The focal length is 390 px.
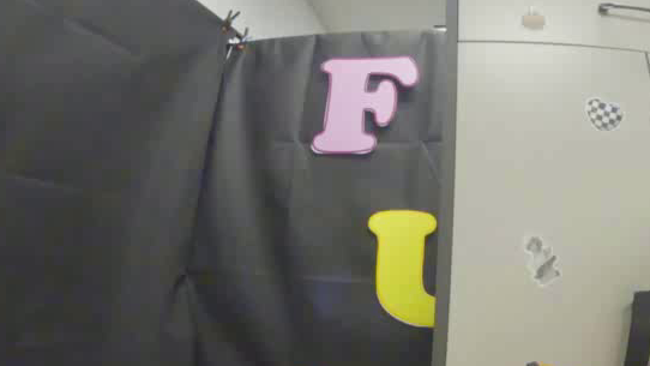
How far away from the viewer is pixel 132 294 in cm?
81.3

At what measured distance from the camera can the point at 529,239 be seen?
1.298 ft

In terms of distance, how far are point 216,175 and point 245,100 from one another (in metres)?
0.29

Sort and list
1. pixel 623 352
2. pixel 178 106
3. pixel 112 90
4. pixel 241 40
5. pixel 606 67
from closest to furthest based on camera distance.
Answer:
pixel 623 352 < pixel 606 67 < pixel 112 90 < pixel 178 106 < pixel 241 40

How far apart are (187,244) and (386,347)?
621mm

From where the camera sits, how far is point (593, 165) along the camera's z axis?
0.38m

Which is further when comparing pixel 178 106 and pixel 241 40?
pixel 241 40

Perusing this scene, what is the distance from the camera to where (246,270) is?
3.325 ft

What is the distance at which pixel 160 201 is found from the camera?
3.149 feet

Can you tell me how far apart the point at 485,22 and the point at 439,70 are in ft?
2.05

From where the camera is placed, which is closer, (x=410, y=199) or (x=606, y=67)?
(x=606, y=67)

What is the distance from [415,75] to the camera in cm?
108.4

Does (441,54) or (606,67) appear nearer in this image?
(606,67)

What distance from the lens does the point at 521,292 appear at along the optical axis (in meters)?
0.39

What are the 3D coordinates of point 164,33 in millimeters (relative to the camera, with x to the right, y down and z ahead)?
(-527, -509, 1038)

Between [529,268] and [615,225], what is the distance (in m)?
0.13

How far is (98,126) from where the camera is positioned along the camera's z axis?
0.82m

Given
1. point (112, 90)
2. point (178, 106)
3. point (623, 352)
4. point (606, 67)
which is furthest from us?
point (178, 106)

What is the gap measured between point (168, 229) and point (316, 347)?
516 millimetres

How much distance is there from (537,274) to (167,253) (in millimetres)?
880

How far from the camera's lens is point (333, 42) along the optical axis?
122.0 cm

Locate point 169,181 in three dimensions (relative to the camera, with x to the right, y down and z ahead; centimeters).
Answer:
(-43.3, -0.4, 99.9)

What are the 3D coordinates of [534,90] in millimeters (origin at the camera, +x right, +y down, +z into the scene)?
(263, -139, 426)
